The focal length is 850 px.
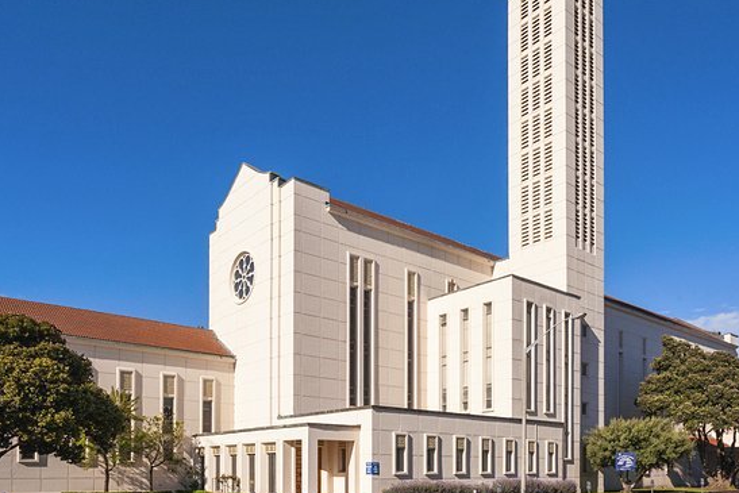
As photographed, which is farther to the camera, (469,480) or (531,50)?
(531,50)

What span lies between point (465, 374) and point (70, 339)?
24.2 m

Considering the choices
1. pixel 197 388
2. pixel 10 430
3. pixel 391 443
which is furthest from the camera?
pixel 197 388

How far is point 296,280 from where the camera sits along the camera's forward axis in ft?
163

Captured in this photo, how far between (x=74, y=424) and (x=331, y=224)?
2597 centimetres

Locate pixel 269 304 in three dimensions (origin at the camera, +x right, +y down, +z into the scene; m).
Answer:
(-6.08, 3.53, 51.33)

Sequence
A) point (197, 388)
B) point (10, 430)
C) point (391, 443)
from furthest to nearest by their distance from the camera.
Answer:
point (197, 388) > point (391, 443) > point (10, 430)

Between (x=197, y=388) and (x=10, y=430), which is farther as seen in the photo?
(x=197, y=388)

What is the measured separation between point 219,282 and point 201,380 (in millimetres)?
7798

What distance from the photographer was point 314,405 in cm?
4945

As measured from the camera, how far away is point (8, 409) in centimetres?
2740

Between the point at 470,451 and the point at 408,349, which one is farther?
the point at 408,349

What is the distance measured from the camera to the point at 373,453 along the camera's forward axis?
1630 inches

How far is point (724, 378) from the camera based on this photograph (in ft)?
215

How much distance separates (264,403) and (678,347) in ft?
116

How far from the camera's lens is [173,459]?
48.5 m

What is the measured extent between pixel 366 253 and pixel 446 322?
7251mm

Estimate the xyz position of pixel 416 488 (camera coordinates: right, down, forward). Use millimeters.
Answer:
(2359, 12087, 42342)

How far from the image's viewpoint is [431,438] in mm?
44778

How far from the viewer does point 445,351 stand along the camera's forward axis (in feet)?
184

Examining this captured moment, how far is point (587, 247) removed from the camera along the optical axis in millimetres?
60086

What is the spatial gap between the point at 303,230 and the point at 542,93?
839 inches

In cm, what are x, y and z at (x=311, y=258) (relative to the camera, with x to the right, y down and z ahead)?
(-349, 73, 5077)
